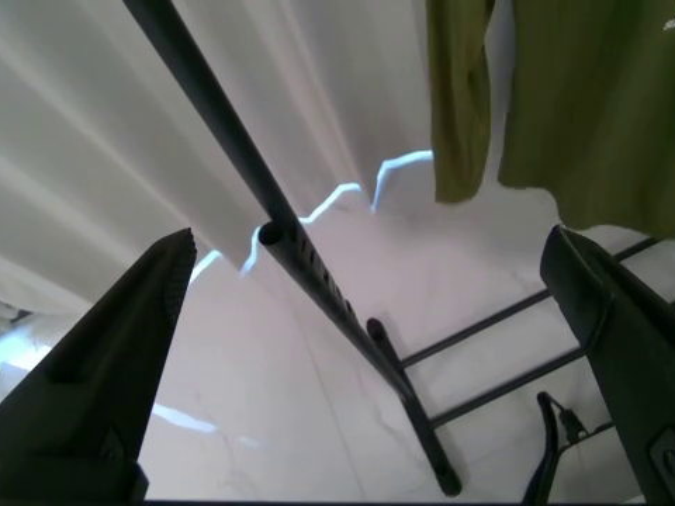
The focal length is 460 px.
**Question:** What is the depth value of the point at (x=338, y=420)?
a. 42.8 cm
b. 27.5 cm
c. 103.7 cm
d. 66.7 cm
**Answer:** c. 103.7 cm

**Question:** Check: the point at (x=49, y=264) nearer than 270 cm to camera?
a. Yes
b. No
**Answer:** a. Yes

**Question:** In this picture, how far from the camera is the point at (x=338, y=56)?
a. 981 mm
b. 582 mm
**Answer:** a. 981 mm

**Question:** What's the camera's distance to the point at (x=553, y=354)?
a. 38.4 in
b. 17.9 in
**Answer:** a. 38.4 in

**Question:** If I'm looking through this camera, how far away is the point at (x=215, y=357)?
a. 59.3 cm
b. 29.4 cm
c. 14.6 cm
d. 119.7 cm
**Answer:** d. 119.7 cm

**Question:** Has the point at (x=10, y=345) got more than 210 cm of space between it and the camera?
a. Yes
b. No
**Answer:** b. No

